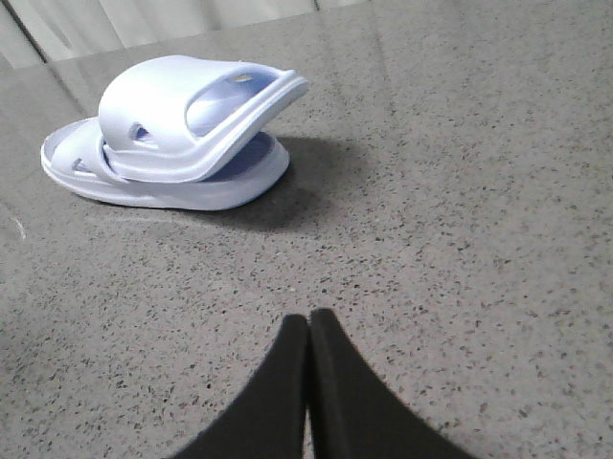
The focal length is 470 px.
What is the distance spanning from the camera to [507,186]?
0.857 ft

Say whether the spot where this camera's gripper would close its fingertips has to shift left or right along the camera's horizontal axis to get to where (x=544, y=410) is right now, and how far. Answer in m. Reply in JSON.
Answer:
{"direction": "right", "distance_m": 0.084}

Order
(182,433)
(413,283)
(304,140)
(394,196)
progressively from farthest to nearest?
(304,140), (394,196), (413,283), (182,433)

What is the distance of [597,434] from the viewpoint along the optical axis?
0.16 meters

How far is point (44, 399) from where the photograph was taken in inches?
9.95

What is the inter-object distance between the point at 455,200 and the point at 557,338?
0.324 ft

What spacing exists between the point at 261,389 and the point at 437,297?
0.514 feet

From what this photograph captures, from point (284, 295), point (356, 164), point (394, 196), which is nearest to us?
point (284, 295)

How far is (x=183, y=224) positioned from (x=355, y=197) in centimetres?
12.8

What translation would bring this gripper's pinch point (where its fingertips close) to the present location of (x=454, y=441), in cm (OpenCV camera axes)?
(5.2, 4.9, 5.5)

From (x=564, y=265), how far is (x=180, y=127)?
0.677 feet

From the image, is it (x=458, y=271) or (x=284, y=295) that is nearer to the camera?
(x=458, y=271)

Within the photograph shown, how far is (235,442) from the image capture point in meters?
0.07

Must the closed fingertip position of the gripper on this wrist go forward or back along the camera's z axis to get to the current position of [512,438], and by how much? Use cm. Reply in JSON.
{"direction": "forward", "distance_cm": 5.0}

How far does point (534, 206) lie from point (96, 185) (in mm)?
312

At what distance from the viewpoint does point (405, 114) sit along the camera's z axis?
35.4cm

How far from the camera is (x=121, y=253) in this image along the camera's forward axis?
334 mm

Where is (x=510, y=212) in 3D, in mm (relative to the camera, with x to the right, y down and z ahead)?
(105, -4, 246)

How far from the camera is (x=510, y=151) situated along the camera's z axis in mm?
283

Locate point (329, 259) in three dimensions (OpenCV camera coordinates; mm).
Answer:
(11, 22, 263)

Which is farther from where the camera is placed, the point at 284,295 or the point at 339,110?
the point at 339,110

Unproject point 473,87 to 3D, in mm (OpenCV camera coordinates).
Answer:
(121, -98, 350)

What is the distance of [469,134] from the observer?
0.31 metres

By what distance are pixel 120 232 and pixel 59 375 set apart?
122 mm

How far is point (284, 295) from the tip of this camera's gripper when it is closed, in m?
0.14

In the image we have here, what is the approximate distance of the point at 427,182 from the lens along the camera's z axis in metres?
0.29
